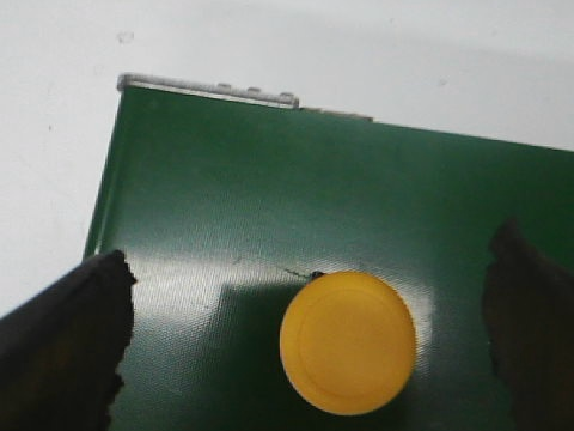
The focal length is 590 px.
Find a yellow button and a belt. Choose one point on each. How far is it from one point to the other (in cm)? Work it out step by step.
Yellow button: at (348, 341), depth ~ 15.7 cm
Belt: at (284, 193), depth ~ 24.3 cm
Gap across the image ~ 4.0 cm
Depth gap = 24.3 - 15.7 = 8.6 cm
Distance = sqrt(gap across the image**2 + depth gap**2) = sqrt(4.0**2 + 8.6**2) = 9.5 cm
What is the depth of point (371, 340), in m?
0.16
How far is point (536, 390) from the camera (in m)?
0.10
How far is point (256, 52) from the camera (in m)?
0.33
